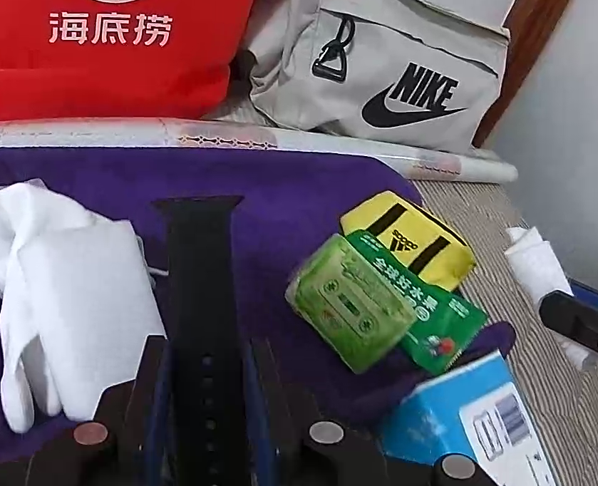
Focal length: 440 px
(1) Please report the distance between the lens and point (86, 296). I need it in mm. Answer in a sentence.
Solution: Relative to the camera, point (86, 296) sits at a depth of 169 millimetres.
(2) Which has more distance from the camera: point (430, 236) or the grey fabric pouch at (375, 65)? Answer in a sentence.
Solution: Comparing the grey fabric pouch at (375, 65) with point (430, 236), the object at greater depth is the grey fabric pouch at (375, 65).
